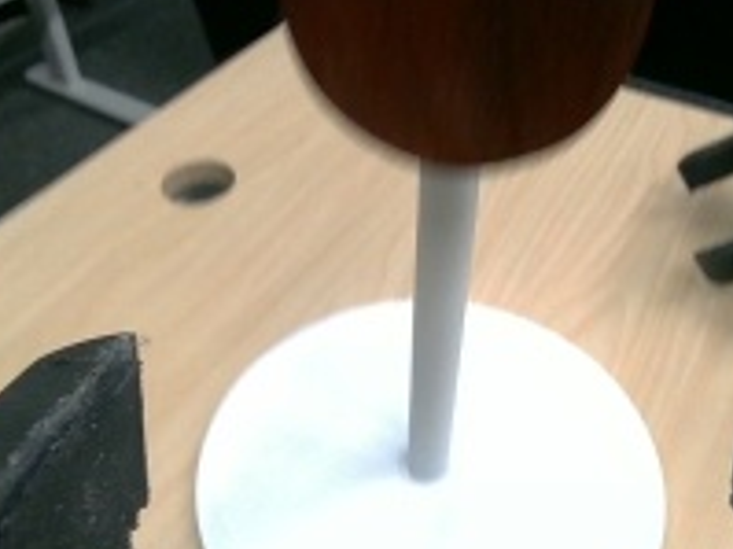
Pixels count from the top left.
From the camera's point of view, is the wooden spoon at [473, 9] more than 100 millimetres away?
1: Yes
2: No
1
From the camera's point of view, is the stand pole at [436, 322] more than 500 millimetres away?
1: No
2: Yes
1
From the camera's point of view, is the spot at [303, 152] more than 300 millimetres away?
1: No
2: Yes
2
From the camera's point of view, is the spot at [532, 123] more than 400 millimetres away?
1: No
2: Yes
1
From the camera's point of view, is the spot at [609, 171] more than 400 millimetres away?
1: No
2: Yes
2
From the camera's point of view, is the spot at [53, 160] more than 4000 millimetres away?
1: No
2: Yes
1
